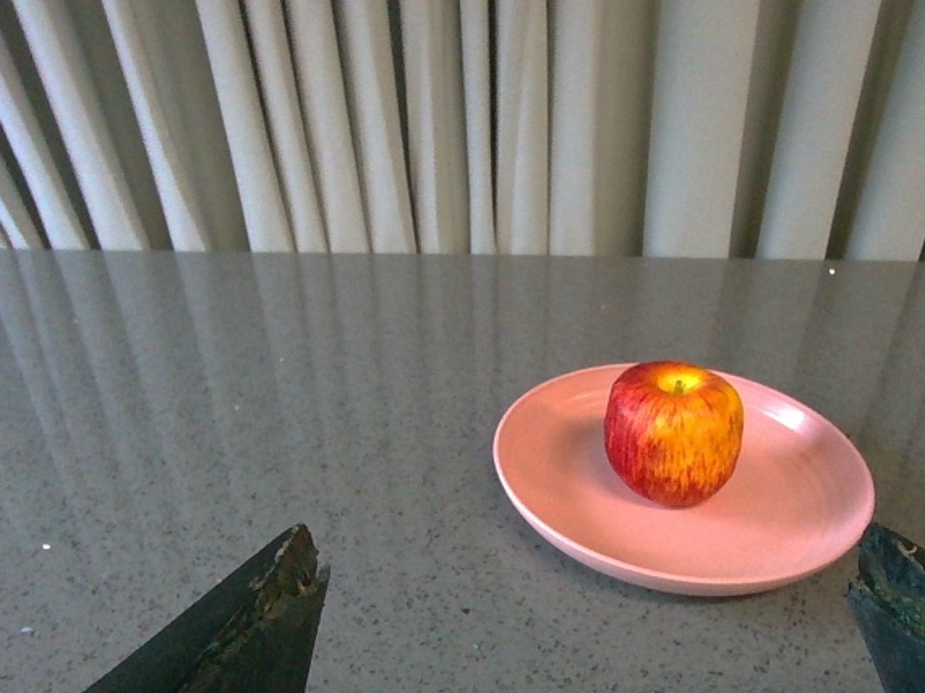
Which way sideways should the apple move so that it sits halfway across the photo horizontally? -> Left.
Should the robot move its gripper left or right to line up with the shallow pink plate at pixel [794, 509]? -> Right.
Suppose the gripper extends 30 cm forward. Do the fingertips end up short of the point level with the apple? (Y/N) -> N.
